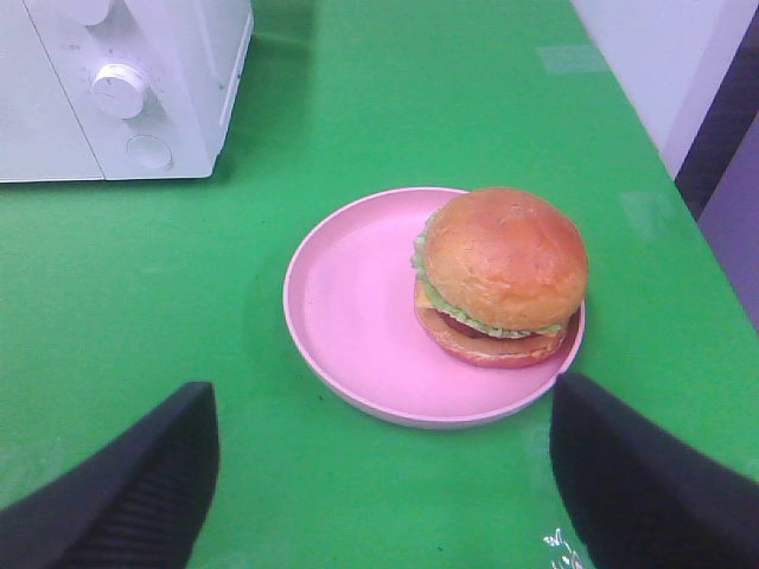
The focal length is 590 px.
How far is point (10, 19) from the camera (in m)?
0.404
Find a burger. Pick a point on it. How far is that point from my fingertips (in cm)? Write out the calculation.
Where the fingertips would meet: pixel (380, 417), depth ≈ 12.0 cm
Burger: pixel (499, 261), depth ≈ 33.0 cm
Forward = object depth - fingertip depth = 33.0 - 12.0 = 21.0 cm
Right of the fingertips ≈ 6.7 cm
Down from the fingertips ≈ -3.2 cm
Total distance = √(forward² + right² + down²) = √(21.0² + 6.7² + (-3.2)²) = 22.3 cm
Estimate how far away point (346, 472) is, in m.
0.354
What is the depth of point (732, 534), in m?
0.070
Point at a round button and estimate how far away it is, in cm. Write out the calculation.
Location: (120, 88)
Edges: (108, 114), (131, 67)
Size in pixels = √((131 - 108)² + (114 - 67)²) = 52 px
Physical size ≈ 3.9 cm
Distance from the camera = focal length × physical size / size in pixels = 590 × 3.9 / 52 = 44.2 cm
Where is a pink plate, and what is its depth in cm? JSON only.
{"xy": [357, 332], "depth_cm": 41.7}
